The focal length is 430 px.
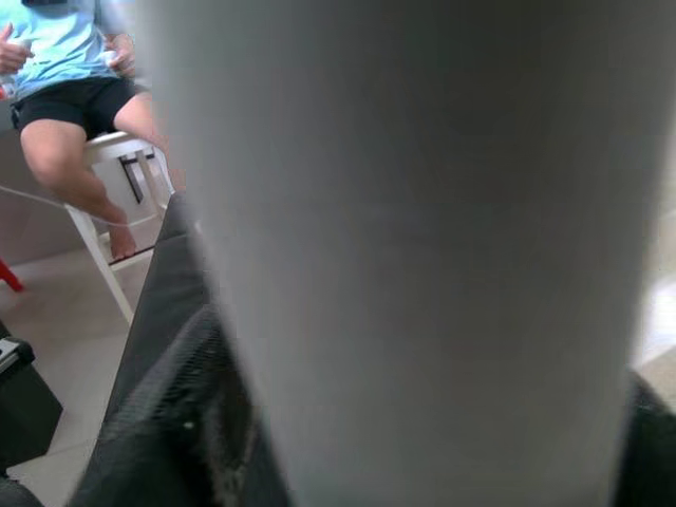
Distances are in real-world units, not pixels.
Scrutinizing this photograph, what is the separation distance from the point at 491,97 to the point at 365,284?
0.085 ft

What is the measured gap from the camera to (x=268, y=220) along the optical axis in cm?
5.3

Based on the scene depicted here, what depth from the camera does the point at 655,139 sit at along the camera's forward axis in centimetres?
4.0

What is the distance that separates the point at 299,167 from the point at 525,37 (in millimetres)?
25

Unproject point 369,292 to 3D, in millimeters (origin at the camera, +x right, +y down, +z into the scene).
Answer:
(4, 5, 55)

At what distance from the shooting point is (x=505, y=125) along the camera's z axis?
4.1cm

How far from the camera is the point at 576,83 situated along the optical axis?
3.9 centimetres

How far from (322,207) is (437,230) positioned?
0.014m

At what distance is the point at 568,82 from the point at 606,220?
1.6 centimetres

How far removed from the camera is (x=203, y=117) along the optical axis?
0.050 metres

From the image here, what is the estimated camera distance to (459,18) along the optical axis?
0.039m

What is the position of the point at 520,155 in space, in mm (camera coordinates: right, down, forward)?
(18, -9, 42)

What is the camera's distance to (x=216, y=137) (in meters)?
0.050

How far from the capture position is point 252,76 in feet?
0.146

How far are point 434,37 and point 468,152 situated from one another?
0.011 meters

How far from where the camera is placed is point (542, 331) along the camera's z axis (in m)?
0.053

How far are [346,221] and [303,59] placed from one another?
0.018 meters

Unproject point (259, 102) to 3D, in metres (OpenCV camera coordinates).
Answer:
(-0.008, -0.016, 0.046)
